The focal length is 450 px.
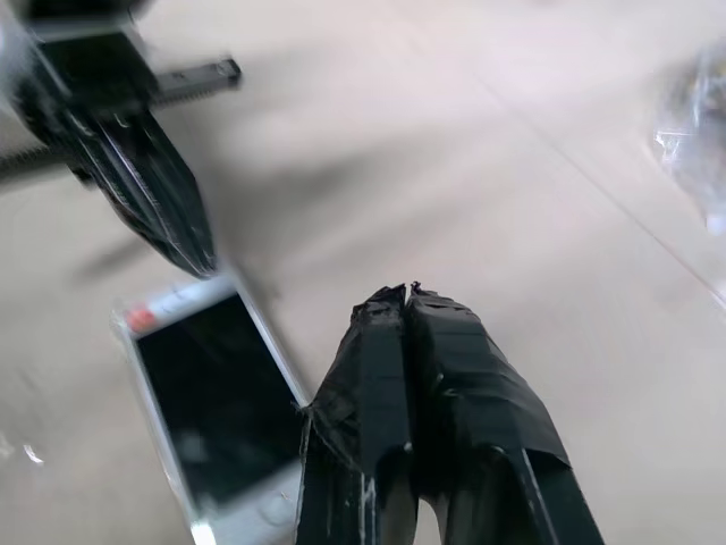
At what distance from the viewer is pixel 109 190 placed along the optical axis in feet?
0.545

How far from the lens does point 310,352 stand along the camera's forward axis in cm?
20.3

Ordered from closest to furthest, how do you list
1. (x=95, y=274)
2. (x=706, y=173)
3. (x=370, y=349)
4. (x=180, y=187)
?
1. (x=370, y=349)
2. (x=180, y=187)
3. (x=95, y=274)
4. (x=706, y=173)

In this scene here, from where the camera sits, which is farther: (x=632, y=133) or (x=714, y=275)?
(x=632, y=133)

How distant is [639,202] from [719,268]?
5.4 centimetres

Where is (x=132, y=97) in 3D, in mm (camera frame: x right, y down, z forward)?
(-86, -67, 170)

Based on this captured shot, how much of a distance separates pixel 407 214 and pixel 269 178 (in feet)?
0.268

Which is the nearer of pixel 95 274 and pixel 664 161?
pixel 95 274

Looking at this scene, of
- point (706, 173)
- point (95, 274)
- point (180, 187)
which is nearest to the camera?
point (180, 187)

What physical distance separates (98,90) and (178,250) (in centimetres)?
6.6

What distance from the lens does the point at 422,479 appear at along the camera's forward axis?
6.6 centimetres

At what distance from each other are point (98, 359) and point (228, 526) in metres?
0.093

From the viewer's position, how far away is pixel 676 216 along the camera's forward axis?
258 millimetres

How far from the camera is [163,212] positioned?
16.6cm

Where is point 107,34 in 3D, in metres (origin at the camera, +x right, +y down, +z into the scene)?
(-0.098, -0.094, 0.174)

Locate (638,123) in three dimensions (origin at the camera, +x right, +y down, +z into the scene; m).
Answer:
(0.192, -0.102, 0.303)

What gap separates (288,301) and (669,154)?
25.6 cm

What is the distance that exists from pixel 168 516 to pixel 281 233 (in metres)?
0.137

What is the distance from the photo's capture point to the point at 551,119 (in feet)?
0.988

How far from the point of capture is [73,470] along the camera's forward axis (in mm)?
173

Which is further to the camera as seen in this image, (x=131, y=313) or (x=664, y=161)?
(x=664, y=161)

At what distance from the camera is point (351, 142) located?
273 millimetres

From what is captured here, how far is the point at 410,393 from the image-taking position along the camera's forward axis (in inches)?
2.59
